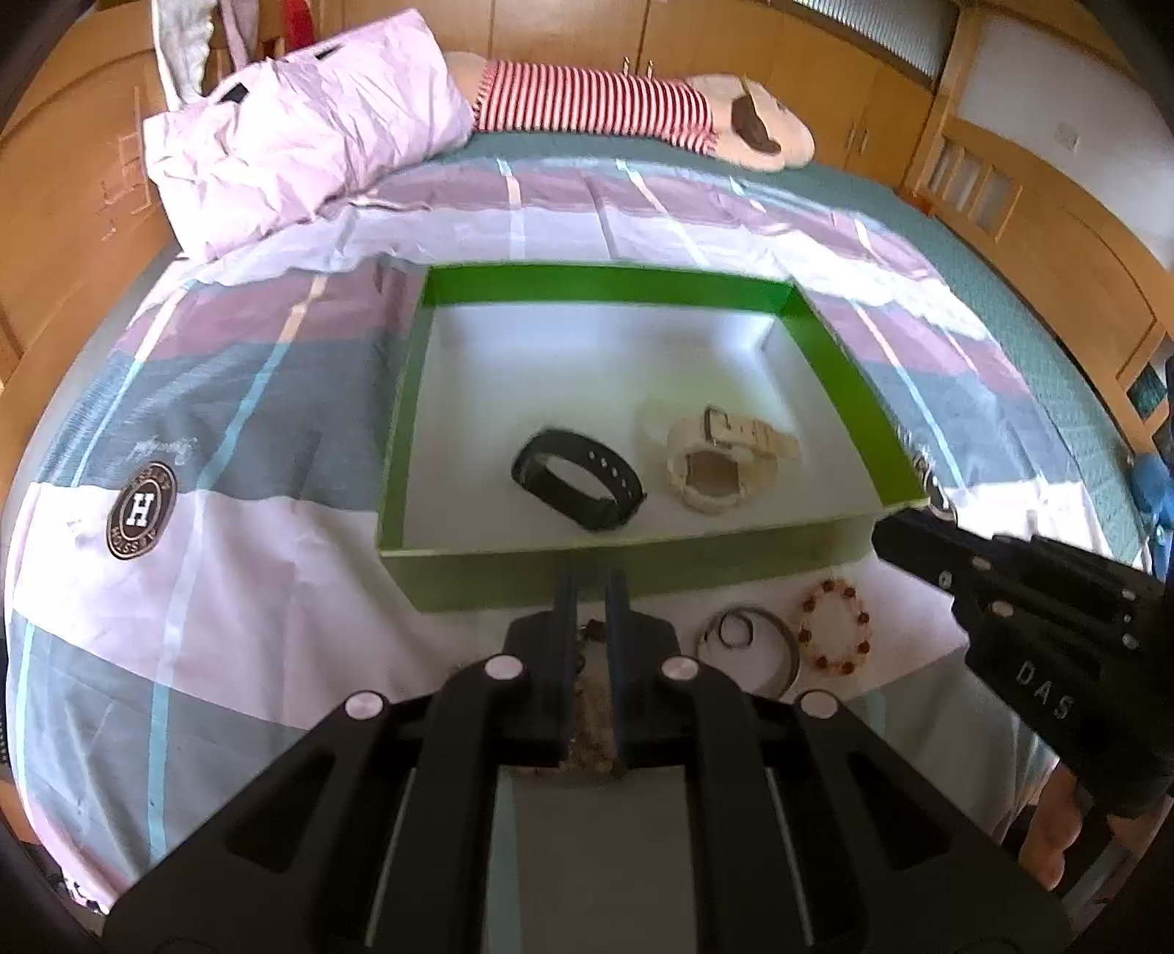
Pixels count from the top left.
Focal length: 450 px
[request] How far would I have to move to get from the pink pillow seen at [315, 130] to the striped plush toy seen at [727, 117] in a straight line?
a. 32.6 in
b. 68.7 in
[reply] a. 32.6 in
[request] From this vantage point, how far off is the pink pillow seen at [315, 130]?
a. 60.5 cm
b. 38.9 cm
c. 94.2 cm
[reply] b. 38.9 cm
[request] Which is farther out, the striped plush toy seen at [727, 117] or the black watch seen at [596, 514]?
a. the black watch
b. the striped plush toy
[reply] b. the striped plush toy
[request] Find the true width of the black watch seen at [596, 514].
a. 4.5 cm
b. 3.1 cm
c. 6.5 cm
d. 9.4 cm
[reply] c. 6.5 cm
